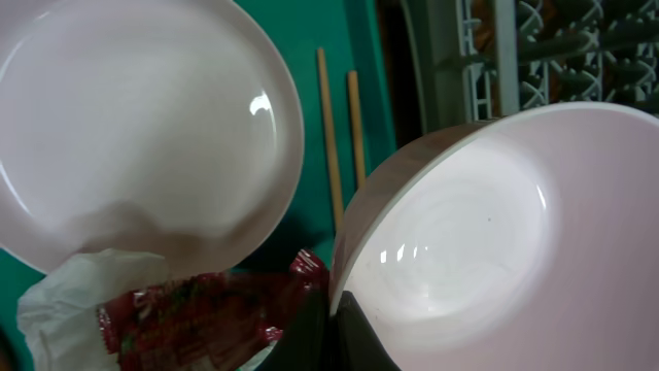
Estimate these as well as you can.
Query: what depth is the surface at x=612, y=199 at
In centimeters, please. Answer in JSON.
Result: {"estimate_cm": 11.4}
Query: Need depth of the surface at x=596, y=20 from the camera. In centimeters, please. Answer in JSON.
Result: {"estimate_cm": 23.8}
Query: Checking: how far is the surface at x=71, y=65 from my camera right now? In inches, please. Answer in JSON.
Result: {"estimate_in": 7.3}
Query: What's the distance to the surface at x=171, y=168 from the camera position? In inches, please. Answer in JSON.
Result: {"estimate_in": 8.3}
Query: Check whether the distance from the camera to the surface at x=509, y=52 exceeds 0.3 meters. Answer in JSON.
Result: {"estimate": false}
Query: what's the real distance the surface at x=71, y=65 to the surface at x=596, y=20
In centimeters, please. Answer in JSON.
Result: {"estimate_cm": 34.4}
